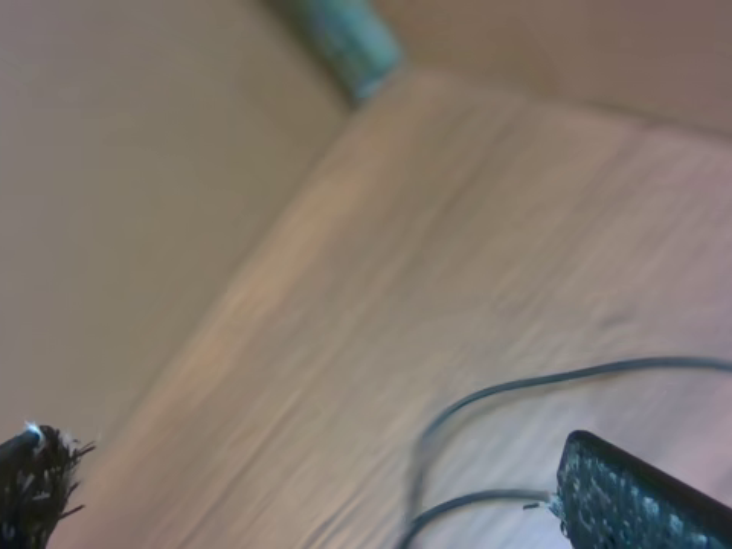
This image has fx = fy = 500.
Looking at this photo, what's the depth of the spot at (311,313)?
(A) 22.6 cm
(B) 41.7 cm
B
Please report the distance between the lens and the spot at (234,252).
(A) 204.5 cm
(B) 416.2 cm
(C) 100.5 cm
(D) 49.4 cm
D
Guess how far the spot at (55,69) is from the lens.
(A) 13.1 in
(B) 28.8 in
A
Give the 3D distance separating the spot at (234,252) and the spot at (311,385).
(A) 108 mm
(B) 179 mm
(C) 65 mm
B
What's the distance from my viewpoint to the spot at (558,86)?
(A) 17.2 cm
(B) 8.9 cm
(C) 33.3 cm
C
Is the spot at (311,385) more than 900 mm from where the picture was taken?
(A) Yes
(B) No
B
